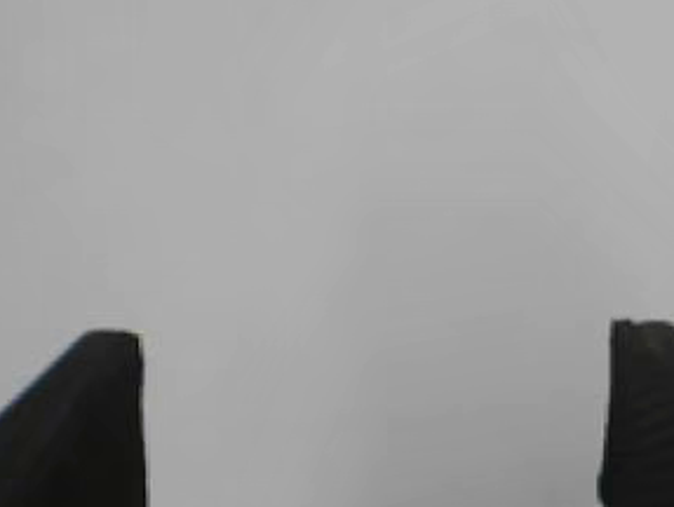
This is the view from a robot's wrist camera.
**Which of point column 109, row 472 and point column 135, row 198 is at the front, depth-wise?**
point column 109, row 472

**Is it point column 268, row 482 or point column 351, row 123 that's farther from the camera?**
point column 351, row 123

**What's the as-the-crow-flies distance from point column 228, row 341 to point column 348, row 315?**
4.0 cm

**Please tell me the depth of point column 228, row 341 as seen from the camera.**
38.3 cm

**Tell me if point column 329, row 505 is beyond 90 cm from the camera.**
no

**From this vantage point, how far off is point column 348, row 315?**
38.7 cm

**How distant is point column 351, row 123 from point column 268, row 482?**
13.9 cm

